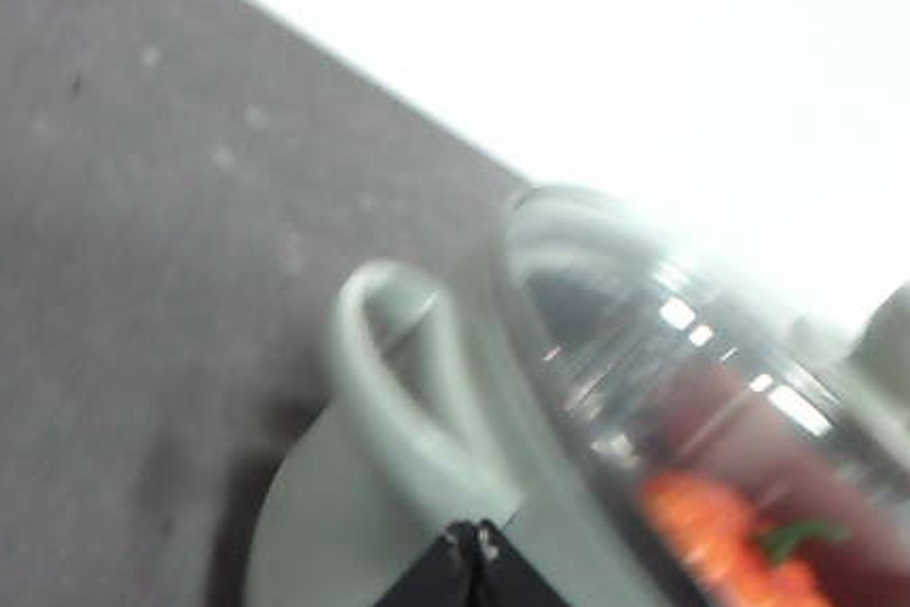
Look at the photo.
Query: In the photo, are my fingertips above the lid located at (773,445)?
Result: No.
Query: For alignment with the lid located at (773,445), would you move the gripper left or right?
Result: Confirmed: right.
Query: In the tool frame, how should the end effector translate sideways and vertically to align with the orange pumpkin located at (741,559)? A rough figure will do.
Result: It's 9 centimetres right and 9 centimetres down.
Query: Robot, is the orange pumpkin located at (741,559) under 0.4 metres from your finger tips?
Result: Yes
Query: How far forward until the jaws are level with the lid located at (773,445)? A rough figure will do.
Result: 19 centimetres along the approach axis.
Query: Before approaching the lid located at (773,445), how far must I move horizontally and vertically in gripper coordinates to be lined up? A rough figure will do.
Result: It's 11 centimetres right and 7 centimetres down.
